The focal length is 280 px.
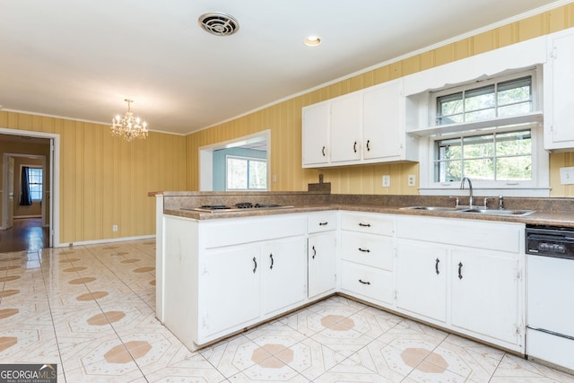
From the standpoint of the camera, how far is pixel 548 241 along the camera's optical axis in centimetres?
157

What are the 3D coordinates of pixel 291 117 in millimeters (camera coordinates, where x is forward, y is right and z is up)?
(3977, 69, 1035)

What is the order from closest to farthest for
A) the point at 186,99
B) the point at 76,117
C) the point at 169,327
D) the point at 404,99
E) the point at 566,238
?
the point at 566,238 → the point at 169,327 → the point at 404,99 → the point at 186,99 → the point at 76,117

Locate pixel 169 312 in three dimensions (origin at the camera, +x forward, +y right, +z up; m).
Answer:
(2.08, -0.86, -0.89)

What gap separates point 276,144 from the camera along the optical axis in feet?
13.8

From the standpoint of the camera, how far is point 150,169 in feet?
20.0

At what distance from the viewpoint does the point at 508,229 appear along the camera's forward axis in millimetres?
1715

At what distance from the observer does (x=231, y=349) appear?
6.02ft

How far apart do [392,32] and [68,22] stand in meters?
2.62

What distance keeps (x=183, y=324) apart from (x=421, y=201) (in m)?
2.25

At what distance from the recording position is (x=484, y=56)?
209 centimetres

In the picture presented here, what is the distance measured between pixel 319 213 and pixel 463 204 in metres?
1.21

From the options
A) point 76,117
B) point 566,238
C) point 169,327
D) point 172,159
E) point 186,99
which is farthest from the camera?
point 172,159

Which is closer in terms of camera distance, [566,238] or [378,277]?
[566,238]

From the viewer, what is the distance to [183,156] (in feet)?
21.8

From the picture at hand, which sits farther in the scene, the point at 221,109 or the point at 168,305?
the point at 221,109

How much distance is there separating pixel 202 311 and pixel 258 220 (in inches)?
27.2

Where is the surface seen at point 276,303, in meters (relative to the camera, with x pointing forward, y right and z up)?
(2.17, -0.08, -0.86)

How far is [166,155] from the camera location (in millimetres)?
6344

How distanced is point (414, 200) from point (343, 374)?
5.64 ft

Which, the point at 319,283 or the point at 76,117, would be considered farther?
the point at 76,117

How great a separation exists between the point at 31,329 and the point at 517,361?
3268 mm

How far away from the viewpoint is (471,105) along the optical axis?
8.15 feet
